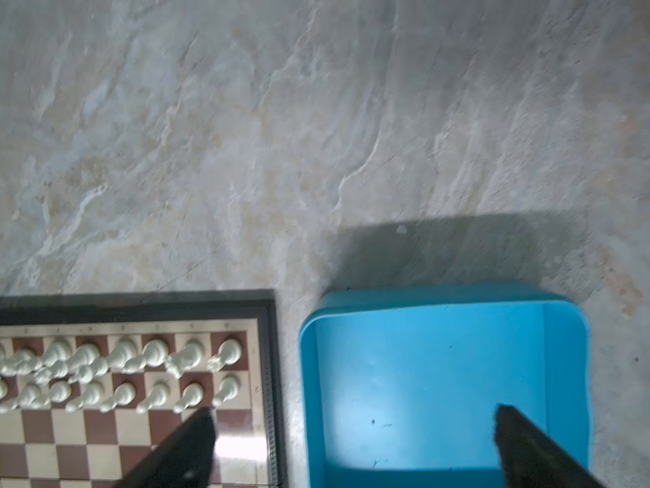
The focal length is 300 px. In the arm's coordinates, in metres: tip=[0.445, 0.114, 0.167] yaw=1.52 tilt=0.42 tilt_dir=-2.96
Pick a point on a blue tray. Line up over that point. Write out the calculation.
Blue tray: pixel (414, 358)
Going straight down, the gripper lands at: (368, 303)
Offset right in the picture ≈ 0.037 m
Offset up in the picture ≈ -0.041 m
Picture right, in the arm's axes = (cos(yaw), sin(yaw)) = (cos(1.52), sin(1.52)) = (0.051, 0.999)
Picture up, in the arm's axes = (-sin(yaw), cos(yaw)) = (-0.999, 0.051)
Move = offset right × picture right + offset up × picture up = 0.037 × (0.051, 0.999) + (-0.041) × (-0.999, 0.051) = (0.043, 0.035) m
New position = tip + move = (0.445, 0.114) + (0.043, 0.035) = (0.488, 0.149) m
Distance to move = √(0.043² + 0.035²) = 0.055 m
Lined up before moving (within 0.02 m)? 0.055 ≥ 0.02, so no
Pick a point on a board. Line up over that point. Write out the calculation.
Board: pixel (58, 455)
Going straight down, the gripper lands at: (368, 303)
Offset right in the picture ≈ -0.282 m
Offset up in the picture ≈ -0.132 m
Picture right, in the arm's axes = (cos(yaw), sin(yaw)) = (cos(1.52), sin(1.52)) = (0.051, 0.999)
Picture up, in the arm's axes = (-sin(yaw), cos(yaw)) = (-0.999, 0.051)
Move = offset right × picture right + offset up × picture up = -0.282 × (0.051, 0.999) + (-0.132) × (-0.999, 0.051) = (0.117, -0.288) m
New position = tip + move = (0.445, 0.114) + (0.117, -0.288) = (0.562, -0.174) m
Distance to move = √(0.117² + (-0.288)²) = 0.311 m
Lined up before moving (within 0.02 m)? 0.311 ≥ 0.02, so no
